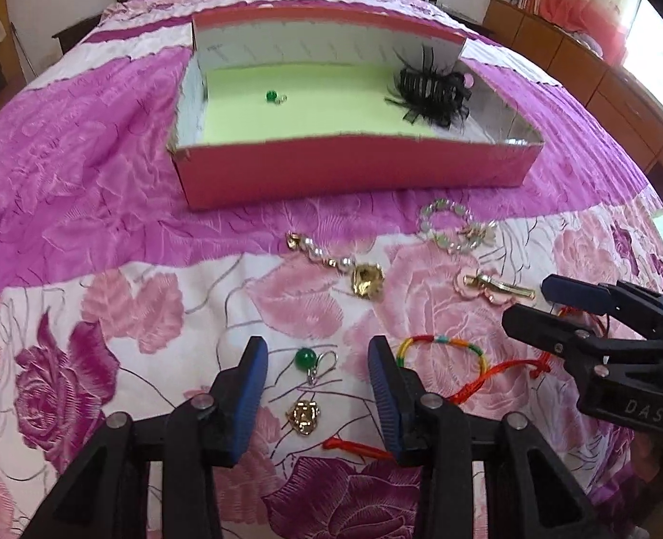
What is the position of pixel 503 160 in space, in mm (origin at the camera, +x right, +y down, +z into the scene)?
(127, -80, 180)

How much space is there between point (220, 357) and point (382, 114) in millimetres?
235

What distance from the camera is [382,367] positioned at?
0.308 ft

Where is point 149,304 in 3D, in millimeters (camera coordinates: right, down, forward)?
(-89, 17, 124)

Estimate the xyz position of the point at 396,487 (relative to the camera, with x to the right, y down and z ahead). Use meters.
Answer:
(0.030, 0.094, 0.100)

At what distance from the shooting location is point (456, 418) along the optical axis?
6.5 cm

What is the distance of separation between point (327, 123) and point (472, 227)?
5.43 inches

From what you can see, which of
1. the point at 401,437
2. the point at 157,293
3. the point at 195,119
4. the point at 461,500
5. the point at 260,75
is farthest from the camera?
the point at 260,75

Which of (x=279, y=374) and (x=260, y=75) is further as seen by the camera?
(x=260, y=75)

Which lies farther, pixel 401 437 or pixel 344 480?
pixel 344 480

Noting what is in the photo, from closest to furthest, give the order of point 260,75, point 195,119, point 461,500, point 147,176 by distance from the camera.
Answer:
point 461,500 < point 147,176 < point 195,119 < point 260,75

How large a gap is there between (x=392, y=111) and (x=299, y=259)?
7.29 inches

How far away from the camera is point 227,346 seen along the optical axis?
12.3cm

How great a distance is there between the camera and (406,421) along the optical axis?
67mm

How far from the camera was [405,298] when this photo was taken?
0.151 meters

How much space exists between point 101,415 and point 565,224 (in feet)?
1.195

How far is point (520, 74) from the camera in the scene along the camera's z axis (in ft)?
1.654

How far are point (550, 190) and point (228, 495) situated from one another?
0.345 meters

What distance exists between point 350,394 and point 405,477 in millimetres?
48

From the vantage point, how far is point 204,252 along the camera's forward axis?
0.474 feet

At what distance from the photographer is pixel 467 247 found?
0.581 feet

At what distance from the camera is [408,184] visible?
184mm

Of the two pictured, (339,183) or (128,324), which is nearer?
(128,324)
